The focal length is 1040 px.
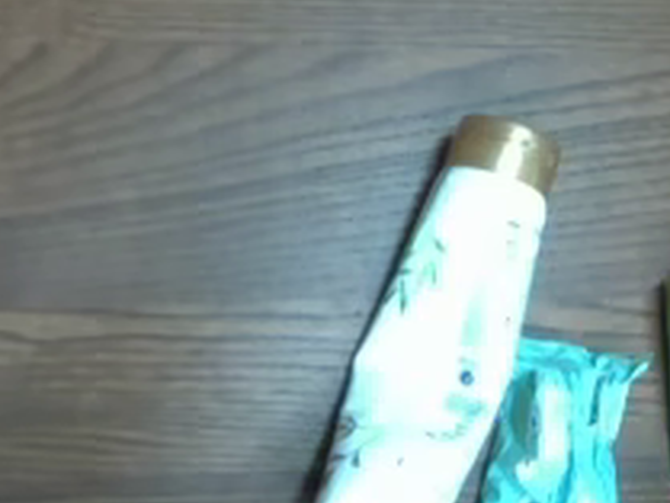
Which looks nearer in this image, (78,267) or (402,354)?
(402,354)

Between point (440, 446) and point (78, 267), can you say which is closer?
point (440, 446)

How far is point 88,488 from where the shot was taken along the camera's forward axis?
45.4 cm

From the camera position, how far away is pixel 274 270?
473 millimetres

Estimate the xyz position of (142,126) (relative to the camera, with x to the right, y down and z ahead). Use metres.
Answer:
(-0.086, -0.057, 0.476)

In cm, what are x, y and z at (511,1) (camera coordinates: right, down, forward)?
(8.7, -12.3, 49.9)

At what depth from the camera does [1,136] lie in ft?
1.546

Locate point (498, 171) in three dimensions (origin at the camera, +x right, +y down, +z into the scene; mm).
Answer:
(71, -35, 442)

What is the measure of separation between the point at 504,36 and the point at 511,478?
20.7 centimetres

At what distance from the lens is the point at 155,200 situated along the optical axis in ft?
1.552

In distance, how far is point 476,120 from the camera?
460 mm

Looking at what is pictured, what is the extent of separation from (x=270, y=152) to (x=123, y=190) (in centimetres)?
6.8

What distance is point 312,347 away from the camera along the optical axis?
1.541ft

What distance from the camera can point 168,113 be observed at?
478 mm

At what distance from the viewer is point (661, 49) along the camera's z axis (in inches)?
19.79

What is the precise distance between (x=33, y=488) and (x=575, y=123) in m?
0.293

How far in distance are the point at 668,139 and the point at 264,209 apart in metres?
0.199

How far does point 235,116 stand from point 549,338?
177mm

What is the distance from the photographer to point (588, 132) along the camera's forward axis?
0.494 metres

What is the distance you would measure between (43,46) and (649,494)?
1.125 ft
